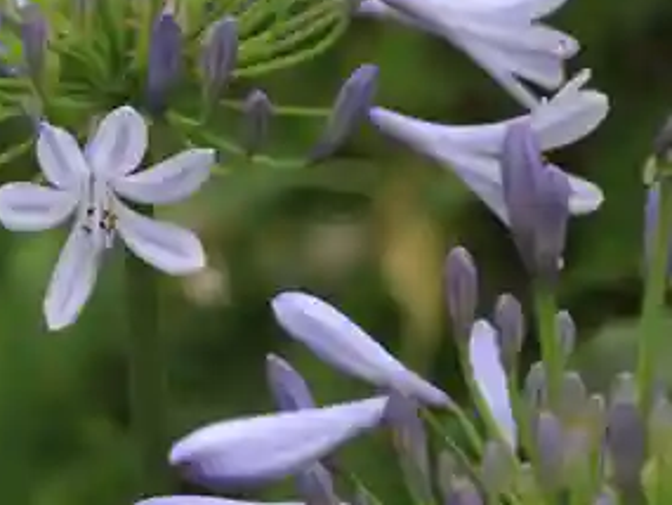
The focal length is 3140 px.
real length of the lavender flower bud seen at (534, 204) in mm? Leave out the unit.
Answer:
33
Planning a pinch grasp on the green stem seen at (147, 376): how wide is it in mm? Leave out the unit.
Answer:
8
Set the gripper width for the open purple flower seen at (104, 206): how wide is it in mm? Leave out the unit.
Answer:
45
